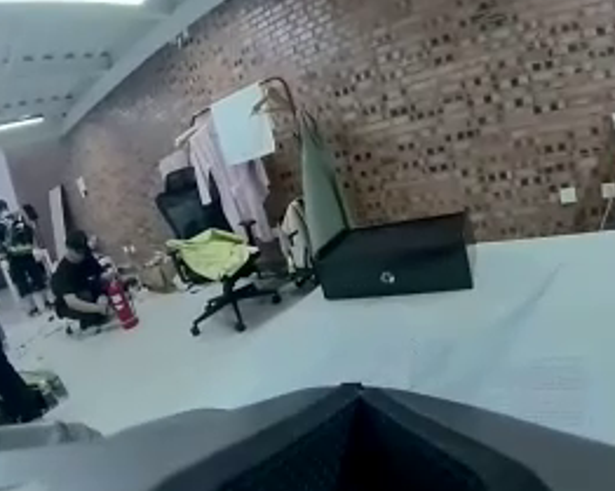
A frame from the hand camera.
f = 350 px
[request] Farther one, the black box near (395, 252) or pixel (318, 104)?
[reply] Pixel (318, 104)
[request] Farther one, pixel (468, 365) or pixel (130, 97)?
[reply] Pixel (130, 97)
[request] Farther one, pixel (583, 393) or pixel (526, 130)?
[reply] Pixel (526, 130)
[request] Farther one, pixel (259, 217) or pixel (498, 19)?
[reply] Pixel (259, 217)
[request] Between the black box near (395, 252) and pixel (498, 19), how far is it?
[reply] 1.90 metres
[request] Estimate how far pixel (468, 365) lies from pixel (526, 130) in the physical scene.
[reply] 1.94 metres
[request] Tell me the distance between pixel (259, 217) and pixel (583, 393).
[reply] 2.59 metres
